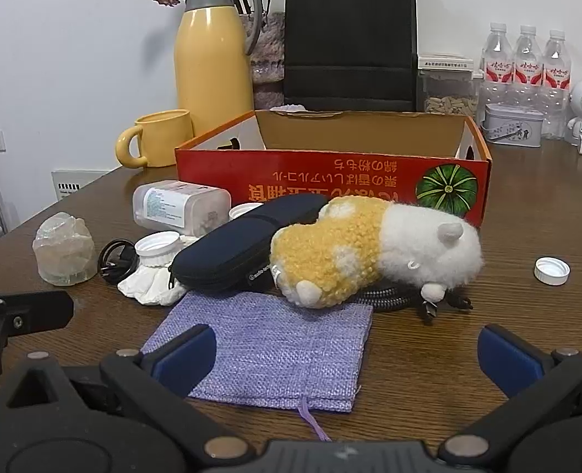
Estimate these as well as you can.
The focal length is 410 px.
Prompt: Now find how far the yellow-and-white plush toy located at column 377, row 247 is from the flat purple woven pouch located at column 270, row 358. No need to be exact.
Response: 10 cm

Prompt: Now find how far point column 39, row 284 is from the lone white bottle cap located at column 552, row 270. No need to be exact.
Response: 45 cm

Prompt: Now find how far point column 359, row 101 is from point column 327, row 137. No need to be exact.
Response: 18 cm

